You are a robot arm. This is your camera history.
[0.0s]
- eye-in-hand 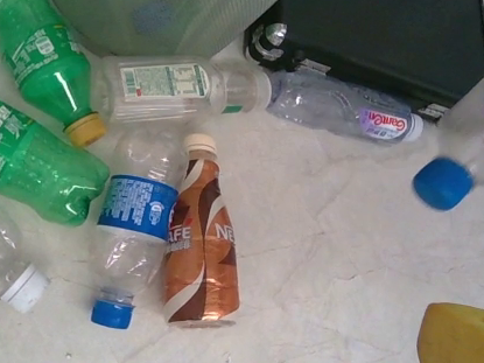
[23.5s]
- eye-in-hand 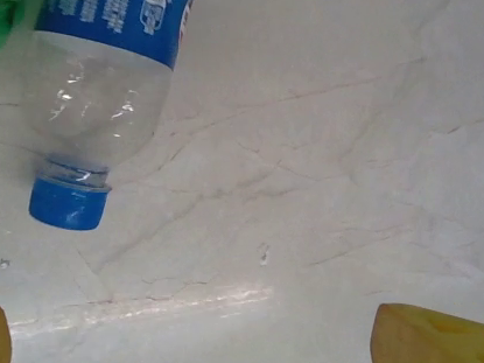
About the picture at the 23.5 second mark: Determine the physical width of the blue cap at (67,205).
Best guess: 0.7 inches.

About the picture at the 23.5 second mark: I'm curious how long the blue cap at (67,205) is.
1.1 inches, roughly.

